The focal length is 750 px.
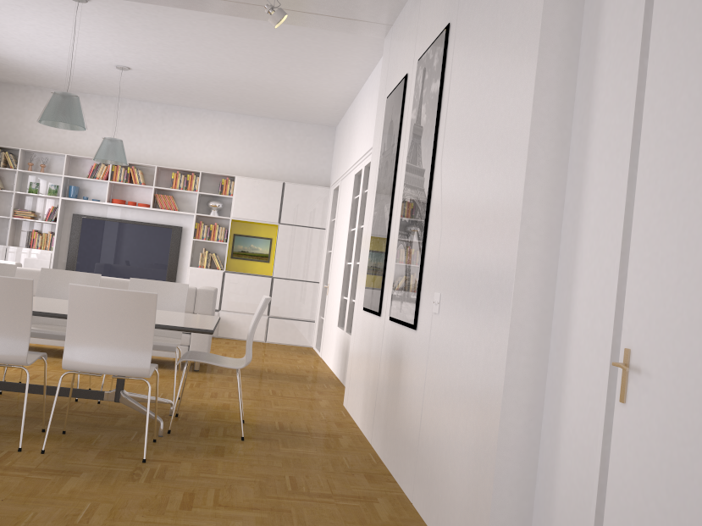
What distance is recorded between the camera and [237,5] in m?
6.31

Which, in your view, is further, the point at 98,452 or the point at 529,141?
the point at 98,452

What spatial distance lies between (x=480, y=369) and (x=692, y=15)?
1.57 meters

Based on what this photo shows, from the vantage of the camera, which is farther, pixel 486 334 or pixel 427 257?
pixel 427 257

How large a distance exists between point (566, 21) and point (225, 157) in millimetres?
9328

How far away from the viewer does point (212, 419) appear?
17.8ft

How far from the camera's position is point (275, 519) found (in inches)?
135

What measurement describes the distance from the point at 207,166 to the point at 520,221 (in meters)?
9.42

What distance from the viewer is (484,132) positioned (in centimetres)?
342

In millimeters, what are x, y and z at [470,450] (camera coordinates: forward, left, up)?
(3126, -489, -767)

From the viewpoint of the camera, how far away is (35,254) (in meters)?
11.0

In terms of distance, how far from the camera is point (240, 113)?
1167 cm

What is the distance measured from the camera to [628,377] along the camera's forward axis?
223cm

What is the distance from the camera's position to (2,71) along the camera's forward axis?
34.6ft

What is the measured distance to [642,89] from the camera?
2351mm

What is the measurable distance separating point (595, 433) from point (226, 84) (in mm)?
8366

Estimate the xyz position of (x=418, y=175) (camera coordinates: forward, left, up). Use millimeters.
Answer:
(4614, -415, 536)

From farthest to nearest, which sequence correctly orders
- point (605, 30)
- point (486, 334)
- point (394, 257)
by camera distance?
point (394, 257) > point (486, 334) > point (605, 30)

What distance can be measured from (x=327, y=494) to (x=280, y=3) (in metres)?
4.05

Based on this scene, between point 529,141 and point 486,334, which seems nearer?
point 529,141

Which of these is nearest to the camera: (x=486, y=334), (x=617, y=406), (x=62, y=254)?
(x=617, y=406)

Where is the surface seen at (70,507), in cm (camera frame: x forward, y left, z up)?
(325, 122, -106)

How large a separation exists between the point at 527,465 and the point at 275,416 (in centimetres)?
326
